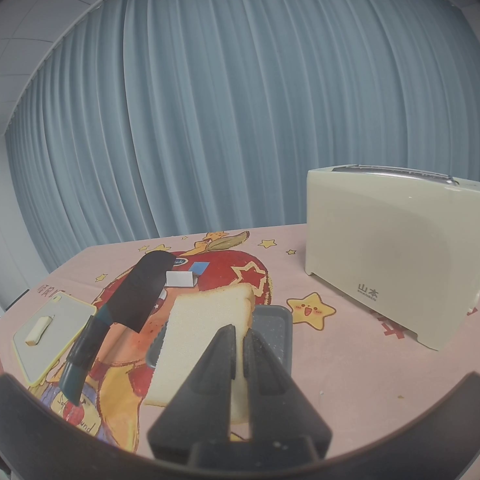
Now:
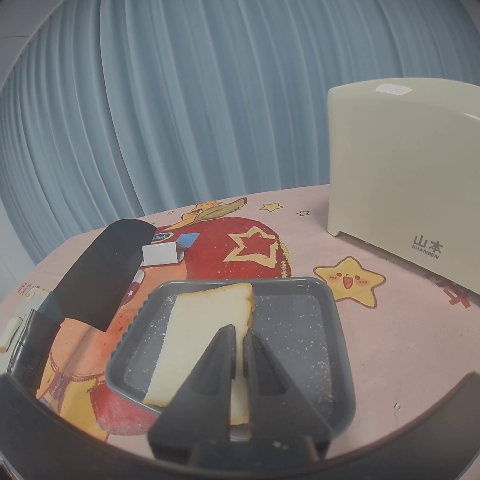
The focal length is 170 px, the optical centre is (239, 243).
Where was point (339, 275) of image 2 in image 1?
[303, 306]
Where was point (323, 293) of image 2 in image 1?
[287, 317]
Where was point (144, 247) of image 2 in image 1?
[167, 272]
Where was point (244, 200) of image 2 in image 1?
[247, 234]
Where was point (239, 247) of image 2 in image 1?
[238, 278]
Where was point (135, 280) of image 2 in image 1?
[160, 297]
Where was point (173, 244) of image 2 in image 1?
[189, 272]
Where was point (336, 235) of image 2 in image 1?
[310, 275]
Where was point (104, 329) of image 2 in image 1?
[138, 331]
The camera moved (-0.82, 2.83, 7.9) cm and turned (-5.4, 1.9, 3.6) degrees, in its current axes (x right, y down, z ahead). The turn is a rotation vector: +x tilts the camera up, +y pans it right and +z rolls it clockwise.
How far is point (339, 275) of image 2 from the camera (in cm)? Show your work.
In image 1: (303, 306)
Lens distortion: too large to triangulate
Estimated depth ≈ 13.8 cm
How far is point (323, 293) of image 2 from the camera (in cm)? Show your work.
In image 1: (287, 317)
Lens distortion: too large to triangulate
Estimated depth ≈ 11.6 cm
